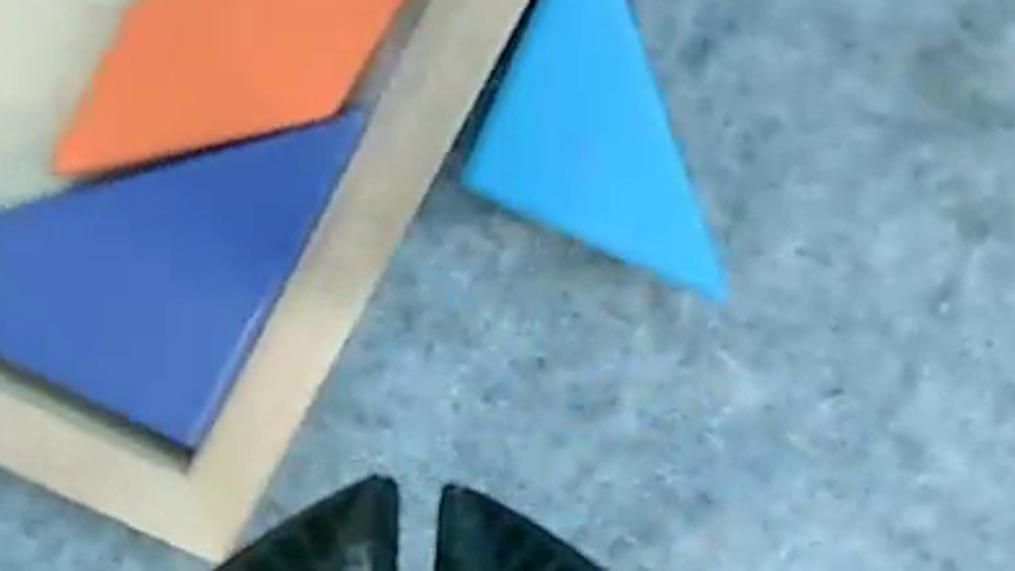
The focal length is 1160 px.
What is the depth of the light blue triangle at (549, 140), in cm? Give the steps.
True span ≈ 2.5 cm
Endpoints: (463, 172), (662, 100)
Span in the image = sqrt((662 - 463)^2 + (172 - 100)^2) = 212 px
Distance from the camera = focal length * true span / span in the image = 1160 * 2.5 / 212 = 13.7 cm
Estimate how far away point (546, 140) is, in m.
0.14
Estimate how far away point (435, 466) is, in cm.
15.7
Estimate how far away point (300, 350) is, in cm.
14.4
